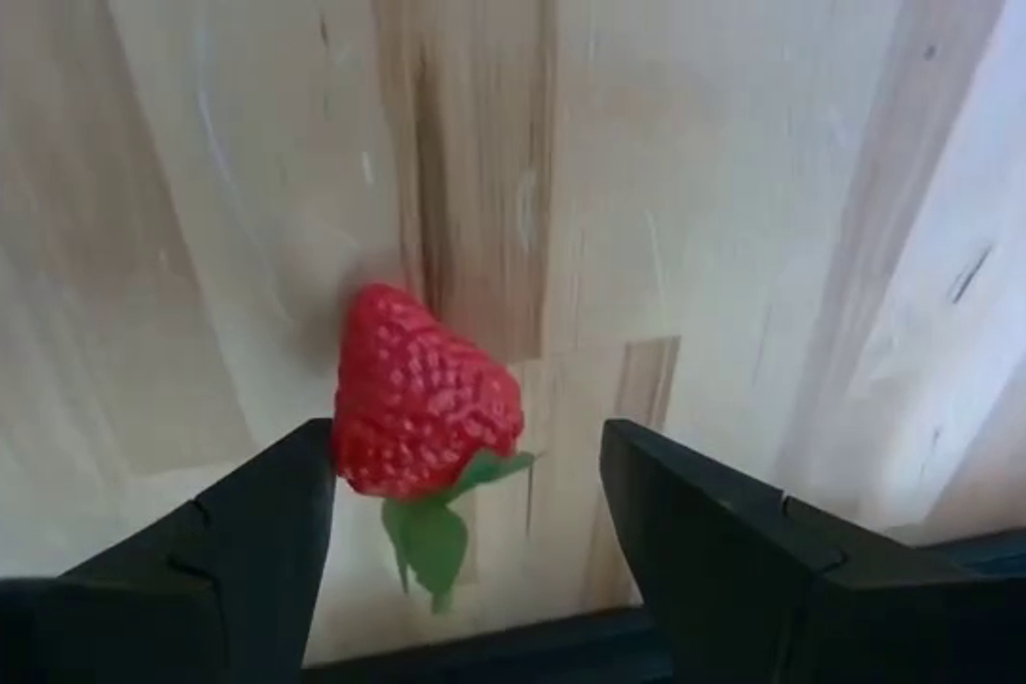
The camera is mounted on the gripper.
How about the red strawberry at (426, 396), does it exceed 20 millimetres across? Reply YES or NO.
YES

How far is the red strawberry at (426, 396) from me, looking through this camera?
9.9 centimetres

